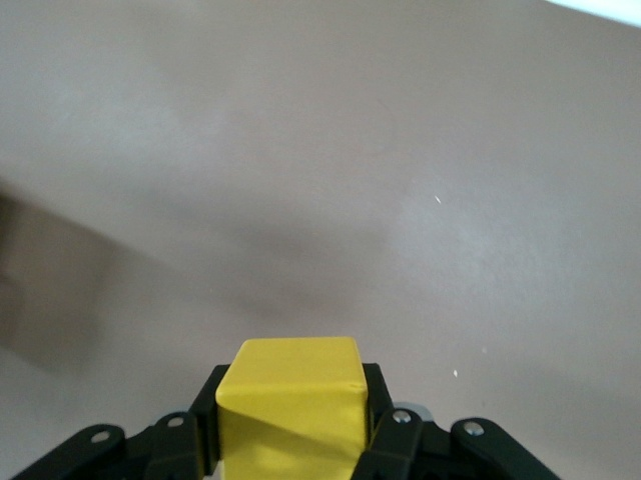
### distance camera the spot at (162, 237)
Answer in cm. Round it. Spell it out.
forty-two centimetres

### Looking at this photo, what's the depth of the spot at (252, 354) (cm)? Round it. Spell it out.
sixteen centimetres

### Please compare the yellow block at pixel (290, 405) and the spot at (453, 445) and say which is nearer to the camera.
the spot at (453, 445)

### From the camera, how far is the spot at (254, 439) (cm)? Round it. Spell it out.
thirteen centimetres

